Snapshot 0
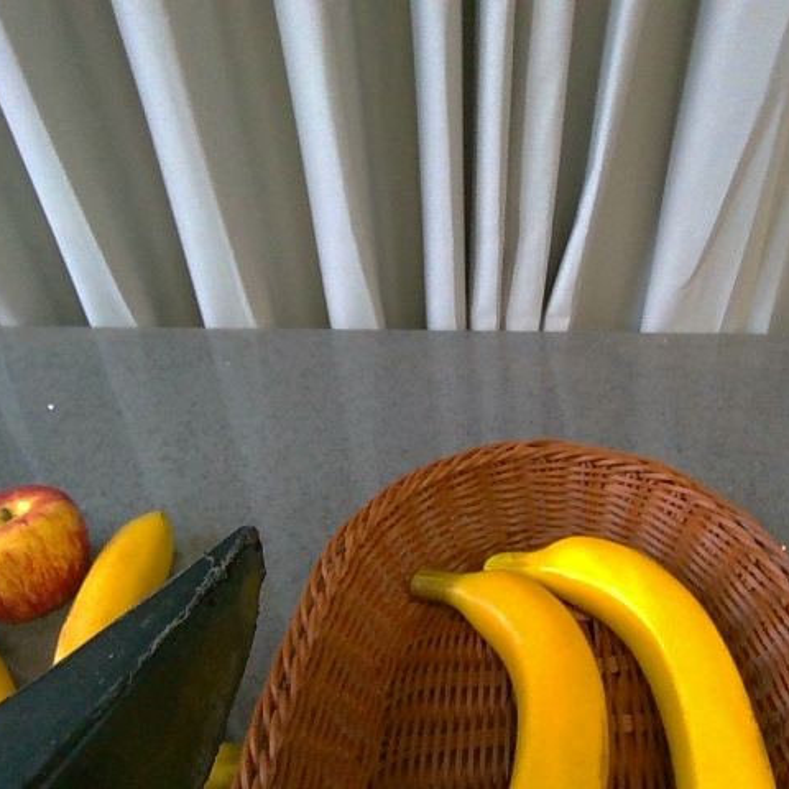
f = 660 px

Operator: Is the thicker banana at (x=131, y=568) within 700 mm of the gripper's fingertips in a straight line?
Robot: Yes.
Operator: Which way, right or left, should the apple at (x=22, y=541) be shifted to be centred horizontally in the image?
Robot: Right.
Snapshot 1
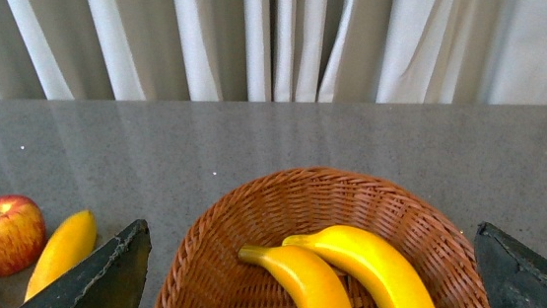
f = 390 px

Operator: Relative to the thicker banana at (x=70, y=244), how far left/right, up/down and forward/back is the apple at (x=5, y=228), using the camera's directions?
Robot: 58 mm left, 15 mm up, 5 mm back.
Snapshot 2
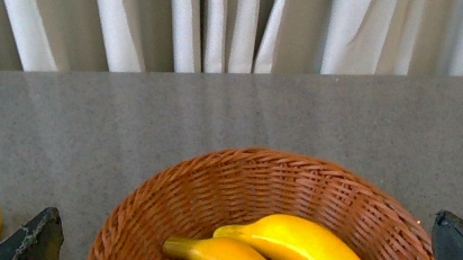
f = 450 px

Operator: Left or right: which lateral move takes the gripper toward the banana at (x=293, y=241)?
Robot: Right.
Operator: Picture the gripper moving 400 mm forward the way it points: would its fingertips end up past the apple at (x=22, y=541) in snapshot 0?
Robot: Yes.
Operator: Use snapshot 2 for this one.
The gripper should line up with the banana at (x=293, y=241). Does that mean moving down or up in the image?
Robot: Down.
